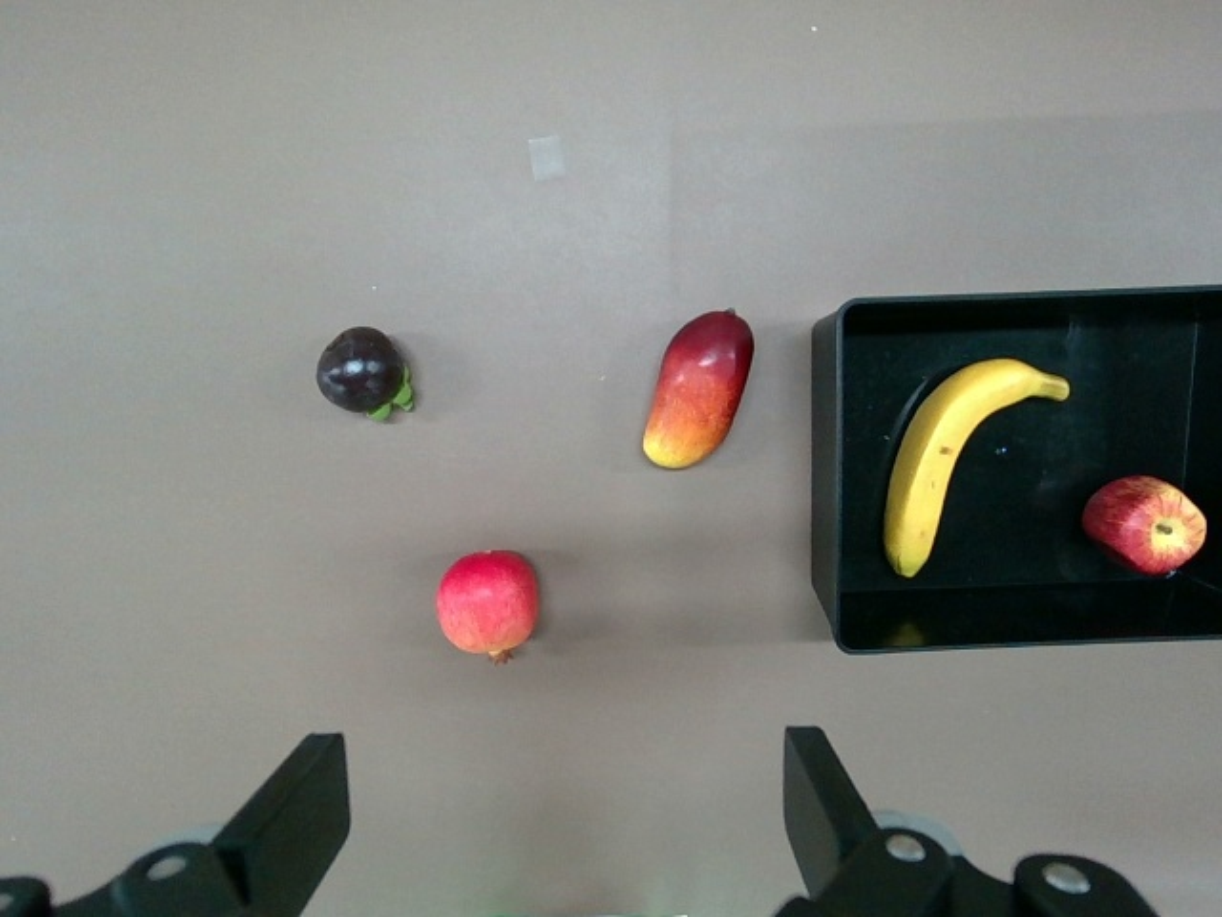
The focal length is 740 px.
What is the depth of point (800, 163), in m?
0.546
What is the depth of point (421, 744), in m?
0.627
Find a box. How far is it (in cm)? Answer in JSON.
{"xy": [1012, 577], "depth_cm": 60.3}
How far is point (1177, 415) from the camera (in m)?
0.582
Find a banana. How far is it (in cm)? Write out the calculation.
Position in the image: (986, 386)
Edges: (884, 529), (1025, 363)
Size in the image = sqrt((1025 - 884)**2 + (529 - 363)**2) = 218 px
Actual size ~ 16.0 cm
Distance = focal length * actual size / size in the image = 740 * 16.0 / 218 = 54.3 cm
